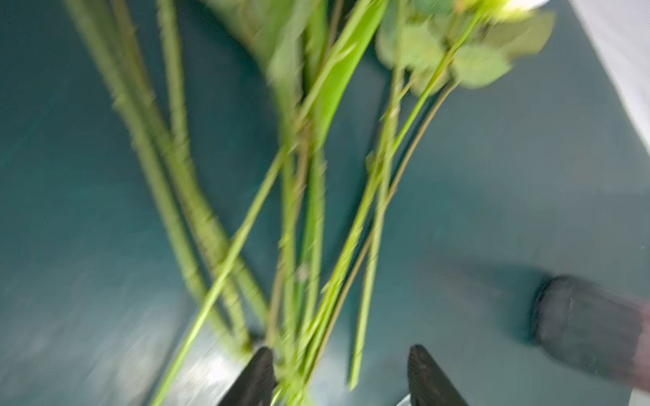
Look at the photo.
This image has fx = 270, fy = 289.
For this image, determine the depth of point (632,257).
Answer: About 18.0 in.
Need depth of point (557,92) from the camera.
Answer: 12.9 in or so.
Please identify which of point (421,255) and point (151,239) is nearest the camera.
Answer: Closer: point (151,239)
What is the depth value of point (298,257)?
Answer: Maybe 7.6 in.
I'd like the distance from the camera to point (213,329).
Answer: 6.9 in, roughly.
